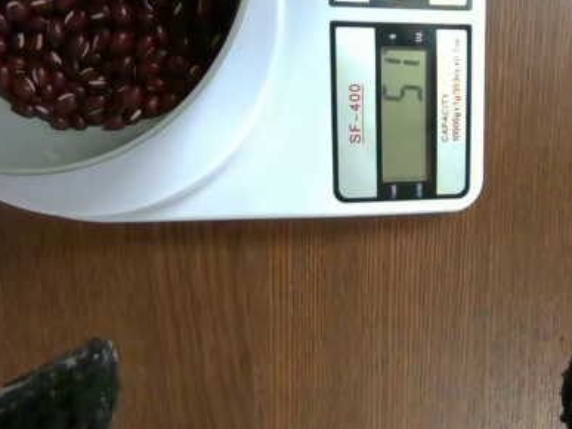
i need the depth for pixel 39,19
It's 16.1 centimeters away.
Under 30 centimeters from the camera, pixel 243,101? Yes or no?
Yes
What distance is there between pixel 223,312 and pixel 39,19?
My estimate is 13.2 centimeters.
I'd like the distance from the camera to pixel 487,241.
About 20.7 centimeters.
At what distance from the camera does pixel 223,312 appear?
22.2 centimeters, roughly.
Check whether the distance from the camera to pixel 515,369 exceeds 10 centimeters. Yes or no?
Yes
